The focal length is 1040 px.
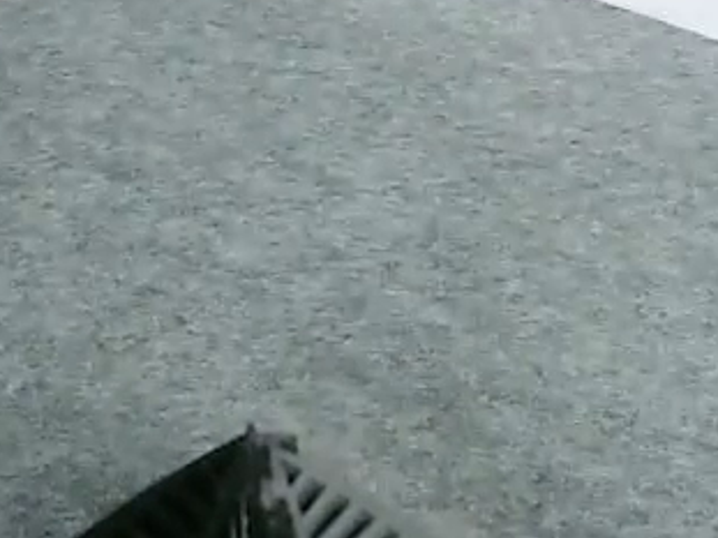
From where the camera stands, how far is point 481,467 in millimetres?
262

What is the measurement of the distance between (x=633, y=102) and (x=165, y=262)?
0.206m

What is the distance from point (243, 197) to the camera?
13.75 inches

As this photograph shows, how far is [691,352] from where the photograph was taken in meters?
0.302

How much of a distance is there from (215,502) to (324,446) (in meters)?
0.147

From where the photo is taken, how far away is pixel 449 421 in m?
0.274

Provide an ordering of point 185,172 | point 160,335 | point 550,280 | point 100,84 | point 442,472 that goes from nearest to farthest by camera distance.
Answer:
point 442,472 → point 160,335 → point 550,280 → point 185,172 → point 100,84

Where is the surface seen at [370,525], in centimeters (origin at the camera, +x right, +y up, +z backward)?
(0.1, -2.8, -11.3)

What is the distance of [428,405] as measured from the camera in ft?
0.912

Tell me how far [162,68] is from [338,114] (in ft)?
0.247

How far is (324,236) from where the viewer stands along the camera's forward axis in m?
0.335

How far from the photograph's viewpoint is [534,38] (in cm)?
45.9

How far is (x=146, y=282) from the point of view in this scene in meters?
0.310

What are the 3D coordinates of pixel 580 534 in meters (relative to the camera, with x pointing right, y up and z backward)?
(0.052, -0.063, -0.247)

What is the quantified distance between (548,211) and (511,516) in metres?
0.134

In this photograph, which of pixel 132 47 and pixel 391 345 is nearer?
pixel 391 345

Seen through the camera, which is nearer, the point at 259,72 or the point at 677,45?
the point at 259,72

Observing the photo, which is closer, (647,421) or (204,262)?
(647,421)

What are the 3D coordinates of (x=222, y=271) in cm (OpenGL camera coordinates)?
(-4.2, -0.1, -31.8)

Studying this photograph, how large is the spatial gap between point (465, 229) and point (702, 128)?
121 millimetres

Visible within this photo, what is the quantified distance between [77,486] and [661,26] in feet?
1.128

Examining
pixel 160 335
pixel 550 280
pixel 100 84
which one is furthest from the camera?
pixel 100 84

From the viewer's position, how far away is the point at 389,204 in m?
0.352
